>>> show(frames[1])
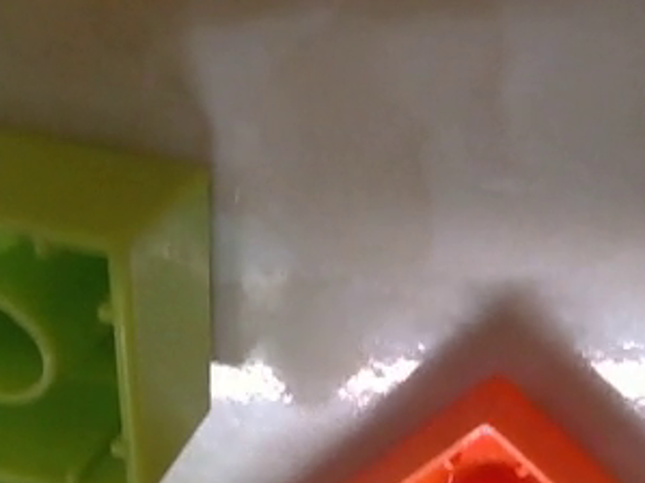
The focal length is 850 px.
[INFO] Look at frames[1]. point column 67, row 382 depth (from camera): 9.5 centimetres.
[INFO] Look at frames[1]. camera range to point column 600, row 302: 9.1 centimetres.
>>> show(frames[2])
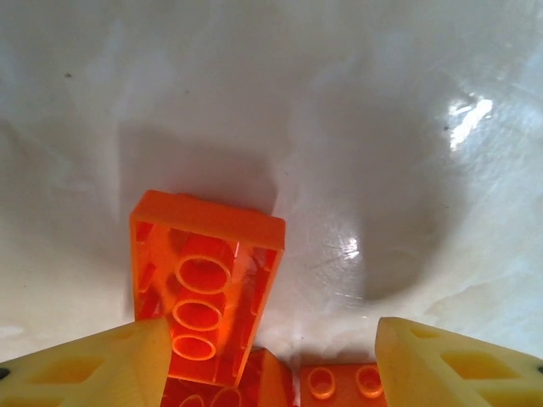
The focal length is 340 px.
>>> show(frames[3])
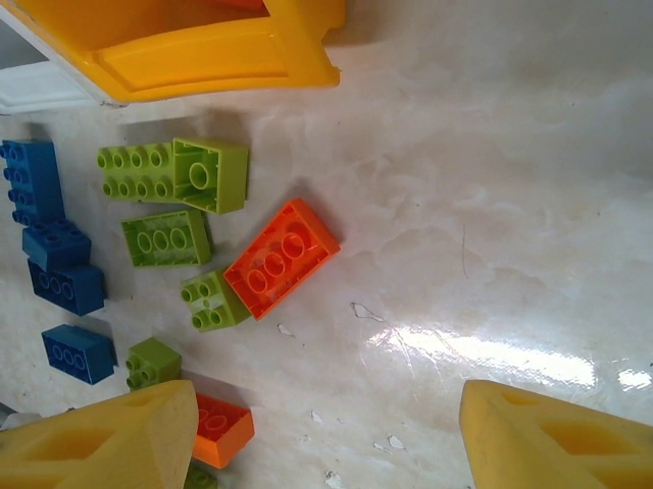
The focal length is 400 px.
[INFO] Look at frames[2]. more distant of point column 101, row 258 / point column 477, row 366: Point column 101, row 258.
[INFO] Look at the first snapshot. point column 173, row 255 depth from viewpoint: 8.9 centimetres.
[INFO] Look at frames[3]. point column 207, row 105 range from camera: 20.8 centimetres.
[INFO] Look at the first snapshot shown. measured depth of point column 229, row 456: 11.6 centimetres.
